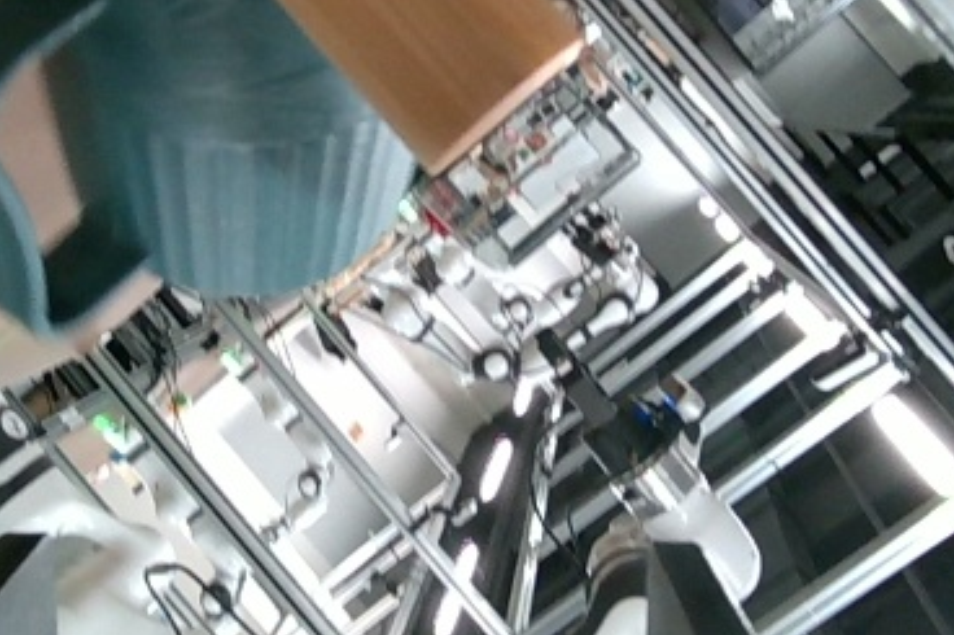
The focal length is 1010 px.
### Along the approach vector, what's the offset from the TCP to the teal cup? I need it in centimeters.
1.0 centimeters

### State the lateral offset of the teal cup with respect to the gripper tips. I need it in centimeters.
left: 2.0 centimeters

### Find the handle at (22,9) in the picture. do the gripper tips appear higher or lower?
lower

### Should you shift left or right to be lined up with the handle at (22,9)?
left

